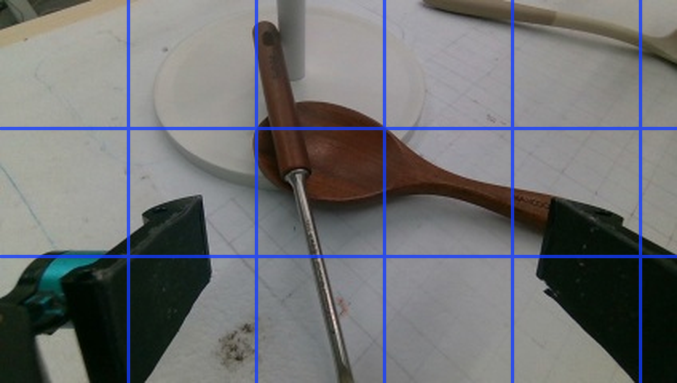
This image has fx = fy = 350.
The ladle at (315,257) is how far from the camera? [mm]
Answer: about 169 mm
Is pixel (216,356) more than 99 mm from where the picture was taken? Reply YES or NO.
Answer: YES
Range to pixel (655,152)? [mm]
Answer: about 259 mm
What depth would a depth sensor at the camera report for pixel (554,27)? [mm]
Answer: about 353 mm
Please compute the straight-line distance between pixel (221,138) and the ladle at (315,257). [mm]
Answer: about 117 mm
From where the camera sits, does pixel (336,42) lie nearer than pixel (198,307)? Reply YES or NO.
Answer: NO
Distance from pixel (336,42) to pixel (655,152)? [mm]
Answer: about 265 mm
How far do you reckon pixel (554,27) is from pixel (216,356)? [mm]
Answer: about 419 mm
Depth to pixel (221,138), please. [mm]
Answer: about 234 mm
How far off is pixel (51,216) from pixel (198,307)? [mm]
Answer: about 113 mm
